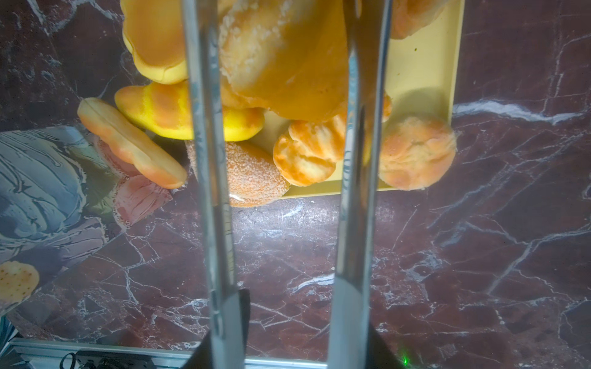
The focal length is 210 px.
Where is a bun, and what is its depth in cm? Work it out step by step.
Position in the image: (417, 152)
Edge pixels: (417, 116), (417, 188)
Size in the image = 188 - 116 = 72 px
Real size ≈ 6.1 cm
Depth = focal length × real size / size in the image = 210 × 6.1 / 72 = 17.8 cm
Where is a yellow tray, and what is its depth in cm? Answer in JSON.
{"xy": [421, 72], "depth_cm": 18.8}
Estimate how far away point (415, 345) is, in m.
0.320
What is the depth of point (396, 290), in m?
0.287
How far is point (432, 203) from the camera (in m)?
0.235
